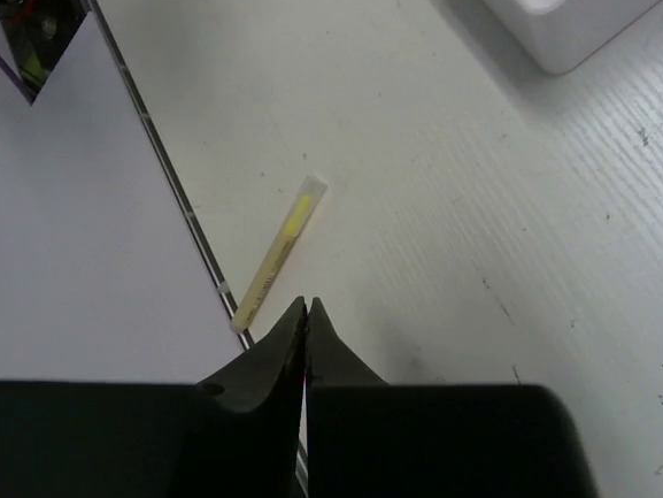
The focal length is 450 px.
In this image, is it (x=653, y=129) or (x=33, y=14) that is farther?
(x=33, y=14)

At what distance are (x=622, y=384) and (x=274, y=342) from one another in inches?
7.03

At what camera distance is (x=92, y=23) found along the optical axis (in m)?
0.39

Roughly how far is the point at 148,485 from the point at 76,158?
45.2 centimetres

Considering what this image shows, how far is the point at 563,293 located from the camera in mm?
213

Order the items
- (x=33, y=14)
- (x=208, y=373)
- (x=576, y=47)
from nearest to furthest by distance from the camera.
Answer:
(x=576, y=47) < (x=208, y=373) < (x=33, y=14)

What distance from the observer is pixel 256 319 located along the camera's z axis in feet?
1.01

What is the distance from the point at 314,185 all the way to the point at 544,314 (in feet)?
0.48

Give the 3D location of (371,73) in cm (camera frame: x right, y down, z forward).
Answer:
(2.3, -10.2, 26.3)

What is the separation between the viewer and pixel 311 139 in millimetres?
283

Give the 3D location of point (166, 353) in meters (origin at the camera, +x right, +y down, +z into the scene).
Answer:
(-0.131, 0.083, 0.352)

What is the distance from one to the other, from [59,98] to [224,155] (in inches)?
8.77

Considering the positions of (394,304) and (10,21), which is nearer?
(394,304)

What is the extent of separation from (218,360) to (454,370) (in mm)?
171

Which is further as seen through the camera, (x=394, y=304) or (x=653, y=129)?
(x=394, y=304)

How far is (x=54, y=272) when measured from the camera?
17.05 inches

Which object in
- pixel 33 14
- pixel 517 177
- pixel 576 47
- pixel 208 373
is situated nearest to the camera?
pixel 576 47

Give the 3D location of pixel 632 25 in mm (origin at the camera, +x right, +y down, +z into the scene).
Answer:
(133, -98, 200)

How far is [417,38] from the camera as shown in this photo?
249mm

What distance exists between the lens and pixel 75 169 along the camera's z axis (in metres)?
0.41

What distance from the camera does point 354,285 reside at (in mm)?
269

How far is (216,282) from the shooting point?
32.4cm

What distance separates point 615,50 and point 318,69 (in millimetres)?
157
